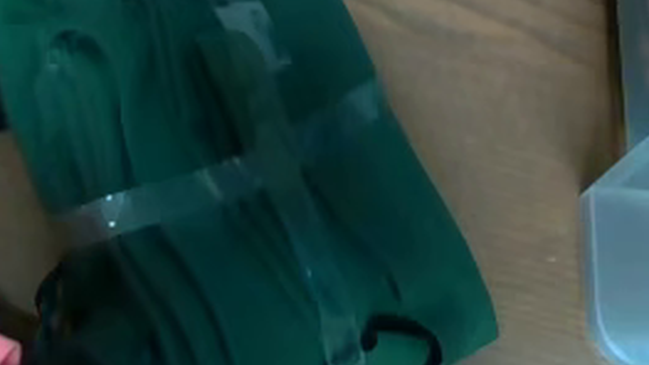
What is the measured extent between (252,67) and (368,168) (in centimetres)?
5.2

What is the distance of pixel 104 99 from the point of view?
23.9 cm

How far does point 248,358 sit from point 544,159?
0.532 ft

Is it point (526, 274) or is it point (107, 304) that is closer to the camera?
point (107, 304)

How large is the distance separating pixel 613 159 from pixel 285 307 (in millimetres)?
170

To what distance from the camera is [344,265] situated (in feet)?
0.83

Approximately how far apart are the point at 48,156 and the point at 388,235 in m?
0.11

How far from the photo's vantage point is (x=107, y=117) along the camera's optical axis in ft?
0.79

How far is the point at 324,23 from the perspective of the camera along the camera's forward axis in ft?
0.93

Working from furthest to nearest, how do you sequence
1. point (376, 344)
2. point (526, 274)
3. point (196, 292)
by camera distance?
1. point (526, 274)
2. point (376, 344)
3. point (196, 292)

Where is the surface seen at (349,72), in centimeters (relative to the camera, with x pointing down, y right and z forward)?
(-3.8, 0.8, 28.4)

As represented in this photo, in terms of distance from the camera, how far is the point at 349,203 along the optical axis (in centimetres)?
26.4

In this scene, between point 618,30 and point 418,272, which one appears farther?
point 618,30

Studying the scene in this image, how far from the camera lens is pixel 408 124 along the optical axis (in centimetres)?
32.3

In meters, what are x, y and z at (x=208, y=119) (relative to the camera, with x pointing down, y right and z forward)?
(-0.020, -0.037, 0.251)

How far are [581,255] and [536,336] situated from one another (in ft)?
0.13

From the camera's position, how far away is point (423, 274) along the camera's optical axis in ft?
0.86

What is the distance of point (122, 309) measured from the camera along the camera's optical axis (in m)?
0.23

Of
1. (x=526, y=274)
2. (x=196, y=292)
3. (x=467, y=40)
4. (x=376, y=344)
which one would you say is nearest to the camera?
(x=196, y=292)

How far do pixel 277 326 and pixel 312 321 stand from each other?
0.01 m

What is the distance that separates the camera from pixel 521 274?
31.4 centimetres

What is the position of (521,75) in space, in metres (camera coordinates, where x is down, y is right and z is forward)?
(-0.044, 0.081, 0.342)

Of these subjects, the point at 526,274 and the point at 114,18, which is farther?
the point at 526,274
